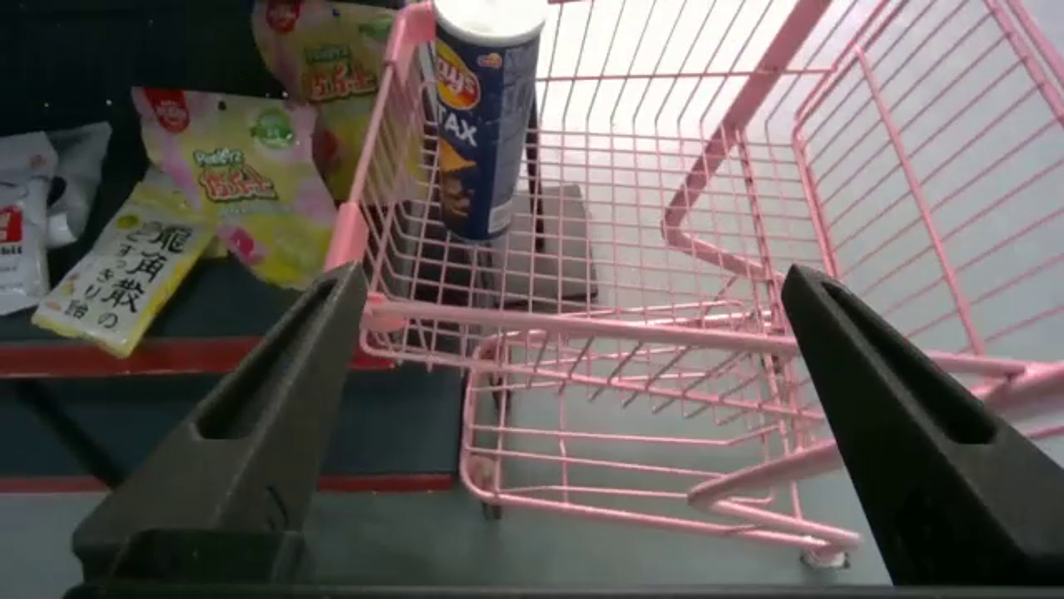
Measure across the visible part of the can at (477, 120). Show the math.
Physical size ≈ 6.5 cm
Edges: (438, 120), (527, 120)
Size in the image = 527 − 438 = 89 px
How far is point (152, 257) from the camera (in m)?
0.590
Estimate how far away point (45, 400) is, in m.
0.973
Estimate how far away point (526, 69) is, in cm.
34.9
